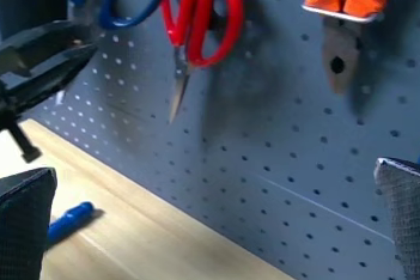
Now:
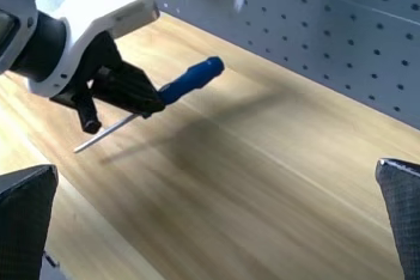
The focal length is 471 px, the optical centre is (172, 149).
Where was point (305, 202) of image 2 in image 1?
out of view
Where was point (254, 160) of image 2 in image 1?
out of view
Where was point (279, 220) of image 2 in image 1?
out of view
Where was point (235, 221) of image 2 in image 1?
out of view
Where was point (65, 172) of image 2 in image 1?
out of view
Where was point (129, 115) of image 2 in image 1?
hidden
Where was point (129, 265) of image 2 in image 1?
out of view
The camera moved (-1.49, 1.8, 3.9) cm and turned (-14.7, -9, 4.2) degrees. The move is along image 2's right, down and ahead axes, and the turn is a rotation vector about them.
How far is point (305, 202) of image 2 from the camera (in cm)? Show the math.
Same point in image 1: out of view, so can't triangulate
Depth by eye ≈ 37.0 cm
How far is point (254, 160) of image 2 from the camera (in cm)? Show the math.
Same point in image 1: out of view, so can't triangulate
Depth by eye ≈ 41.0 cm
